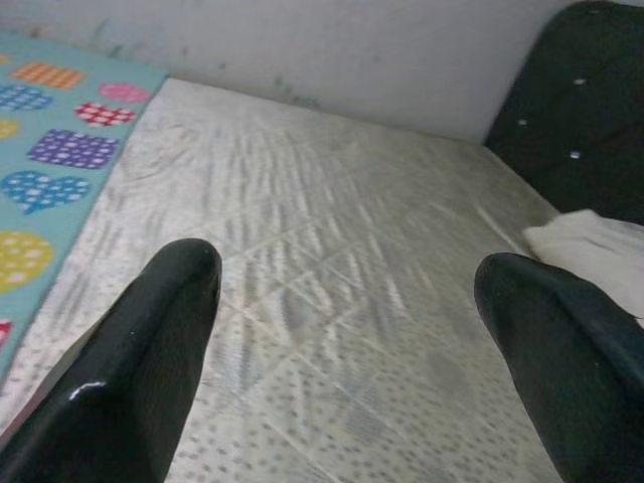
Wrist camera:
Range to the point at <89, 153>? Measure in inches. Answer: 31.1 in.
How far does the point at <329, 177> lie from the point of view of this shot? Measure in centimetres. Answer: 100.3 cm.
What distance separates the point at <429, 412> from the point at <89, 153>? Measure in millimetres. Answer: 759 mm.
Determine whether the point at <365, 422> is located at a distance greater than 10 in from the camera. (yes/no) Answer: Yes.
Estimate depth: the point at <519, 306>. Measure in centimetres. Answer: 8.5 cm.
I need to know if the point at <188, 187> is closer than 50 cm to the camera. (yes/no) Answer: No.
